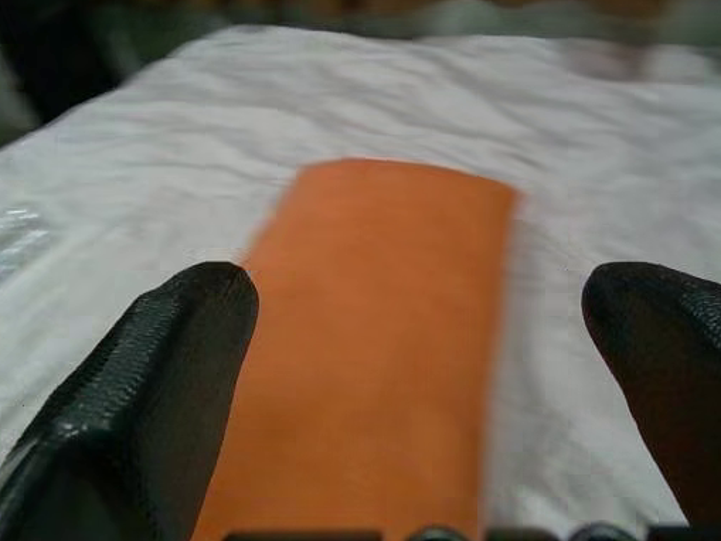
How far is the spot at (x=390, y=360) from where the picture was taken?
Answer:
The depth of the spot at (x=390, y=360) is 33.7 cm.
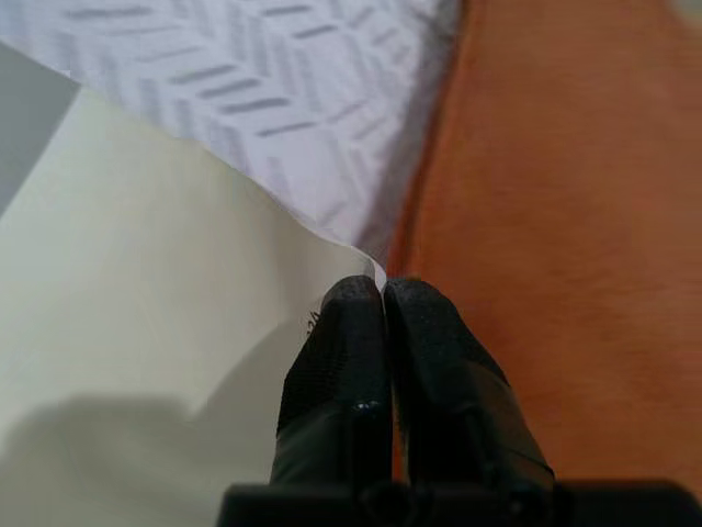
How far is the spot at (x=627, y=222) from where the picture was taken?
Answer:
The depth of the spot at (x=627, y=222) is 17.4 cm.
